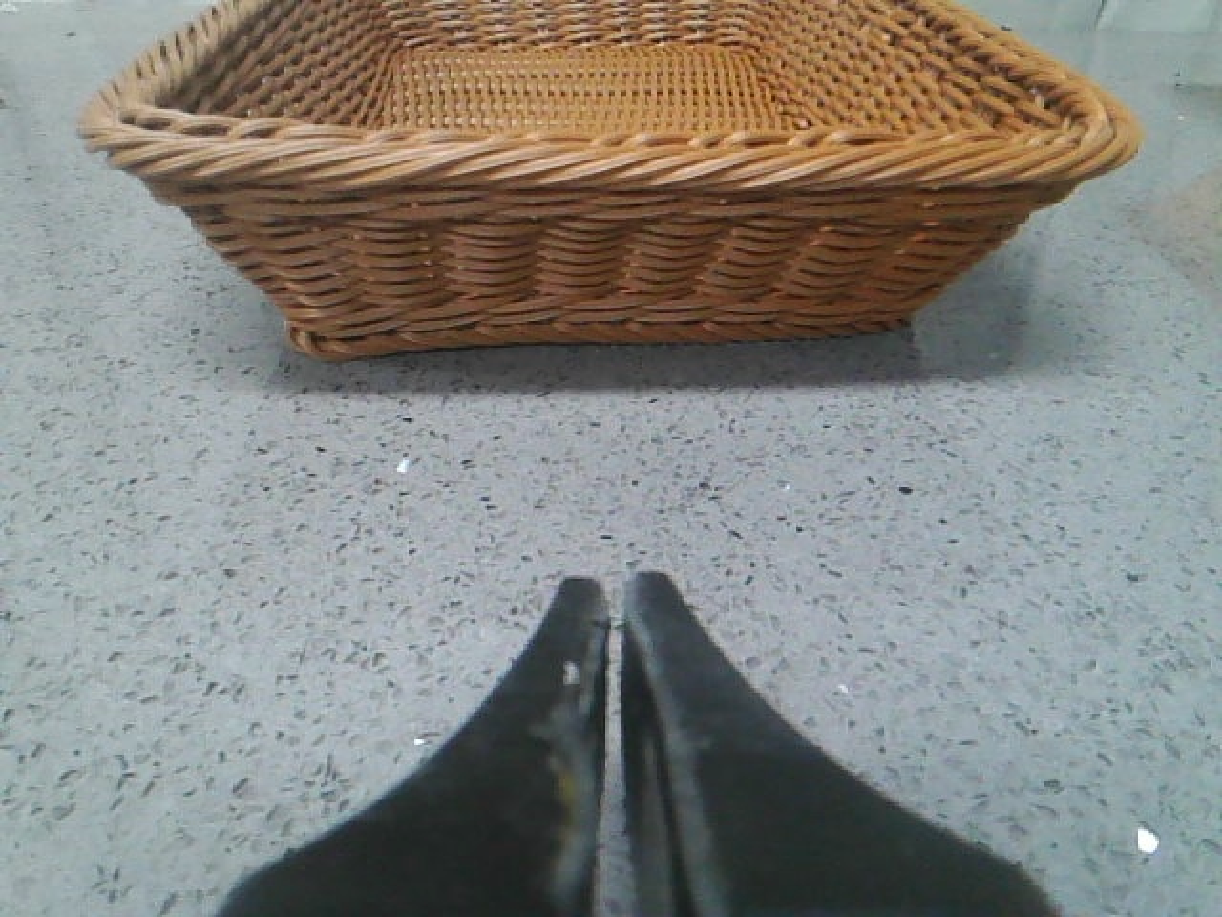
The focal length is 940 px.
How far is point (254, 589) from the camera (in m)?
0.184
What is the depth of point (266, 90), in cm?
29.9
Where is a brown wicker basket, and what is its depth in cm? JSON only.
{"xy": [611, 163], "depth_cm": 19.6}
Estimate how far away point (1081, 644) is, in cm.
17.7
